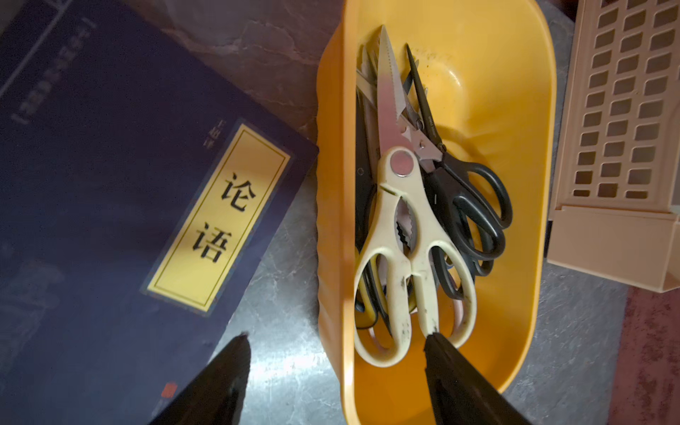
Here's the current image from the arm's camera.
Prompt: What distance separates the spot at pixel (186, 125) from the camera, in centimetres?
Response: 11.8cm.

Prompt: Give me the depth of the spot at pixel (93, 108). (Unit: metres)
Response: 0.103m.

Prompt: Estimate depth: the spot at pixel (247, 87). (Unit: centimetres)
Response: 13.9cm.

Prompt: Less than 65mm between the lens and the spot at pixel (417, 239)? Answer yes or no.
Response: No.

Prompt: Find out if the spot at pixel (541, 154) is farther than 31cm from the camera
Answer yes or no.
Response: No.

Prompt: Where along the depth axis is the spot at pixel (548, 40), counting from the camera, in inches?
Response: 6.1in.

